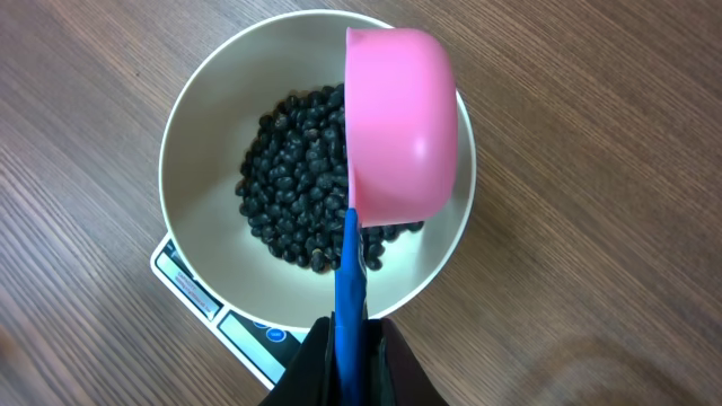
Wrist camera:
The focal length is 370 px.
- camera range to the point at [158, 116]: 12.4 in.
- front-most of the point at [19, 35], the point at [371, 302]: The point at [371, 302].
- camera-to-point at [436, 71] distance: 4.9 in.
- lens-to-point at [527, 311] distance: 10.5 in.
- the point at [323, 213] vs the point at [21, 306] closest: The point at [323, 213].
